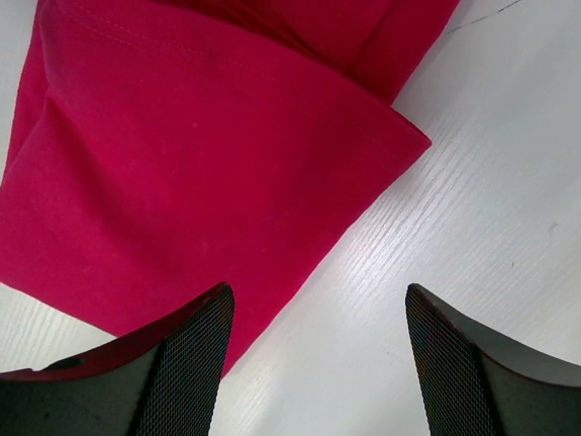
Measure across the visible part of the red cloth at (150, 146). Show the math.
Actual size: about 18.9 cm
Endpoints: (14, 120), (381, 191)
Size in the image = sqrt((381 - 14)^2 + (191 - 120)^2) = 374 px
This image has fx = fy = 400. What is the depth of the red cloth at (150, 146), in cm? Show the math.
Depth = focal length * actual size / size in the image = 400 * 18.9 / 374 = 20.2 cm
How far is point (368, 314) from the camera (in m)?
0.24
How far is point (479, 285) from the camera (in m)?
0.23
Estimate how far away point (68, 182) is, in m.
0.20
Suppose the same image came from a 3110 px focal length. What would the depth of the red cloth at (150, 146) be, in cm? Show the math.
Depth = focal length * actual size / size in the image = 3110 * 18.9 / 374 = 157.2 cm
